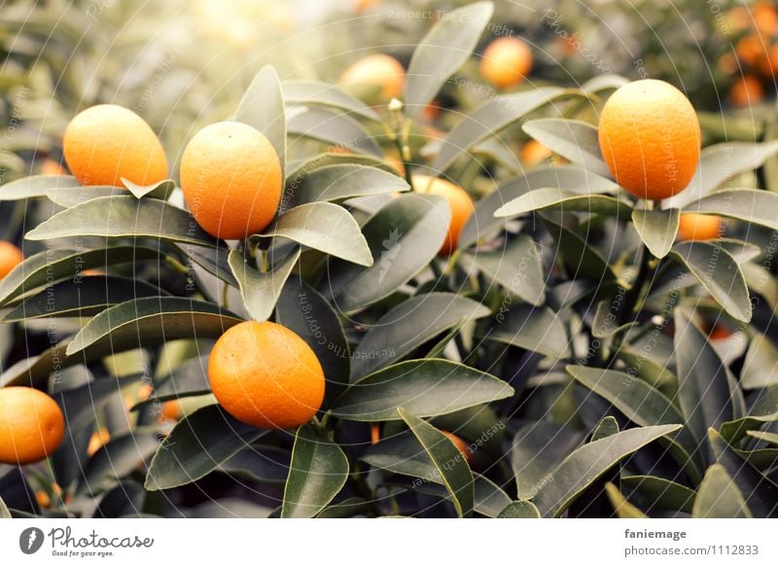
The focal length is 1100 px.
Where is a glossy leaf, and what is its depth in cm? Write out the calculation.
Position in the image: (417, 390)
Edge pixels: (335, 402), (505, 382)
Span in pixels = √((505 - 335)² + (402 - 382)²) = 171 px
Physical span ≈ 5.7 cm
Depth = focal length × physical span / span in pixels = 1100 × 5.7 / 171 = 36.7 cm
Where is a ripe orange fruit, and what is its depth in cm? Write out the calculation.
Position in the image: (650, 138)
Edge pixels: (638, 81), (662, 197)
Span in pixels = √((662 - 638)² + (197 - 81)²) = 118 px
Physical span ≈ 3.9 cm
Depth = focal length × physical span / span in pixels = 1100 × 3.9 / 118 = 36.4 cm
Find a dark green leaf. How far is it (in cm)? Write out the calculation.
Position in the image: (313, 475)
Edge pixels: (300, 517), (323, 435)
Span in pixels = √((323 - 300)² + (517 - 435)²) = 85 px
Physical span ≈ 2.8 cm
Depth = focal length × physical span / span in pixels = 1100 × 2.8 / 85 = 36.2 cm
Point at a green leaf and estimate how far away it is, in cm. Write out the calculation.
Position in the image: (124, 222)
Edge pixels: (29, 231), (216, 239)
Span in pixels = √((216 - 29)² + (239 - 231)²) = 187 px
Physical span ≈ 5.9 cm
Depth = focal length × physical span / span in pixels = 1100 × 5.9 / 187 = 34.7 cm
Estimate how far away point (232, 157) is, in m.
0.34
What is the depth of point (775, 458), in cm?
35.9
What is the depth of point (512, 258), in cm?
40.6
